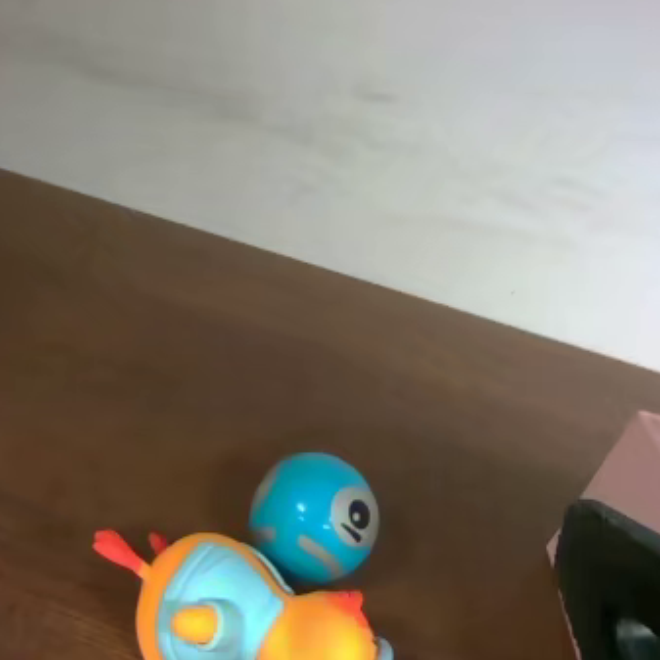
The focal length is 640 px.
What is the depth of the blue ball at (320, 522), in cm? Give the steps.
Real size ≈ 5.5 cm
Opposite edges: (269, 472), (361, 563)
Size in the image = √((361 - 269)² + (563 - 472)²) = 129 px
Distance = focal length × real size / size in the image = 640 × 5.5 / 129 = 27.3 cm
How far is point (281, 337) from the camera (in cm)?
49.3
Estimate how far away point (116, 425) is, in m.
0.36
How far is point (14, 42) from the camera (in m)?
0.61
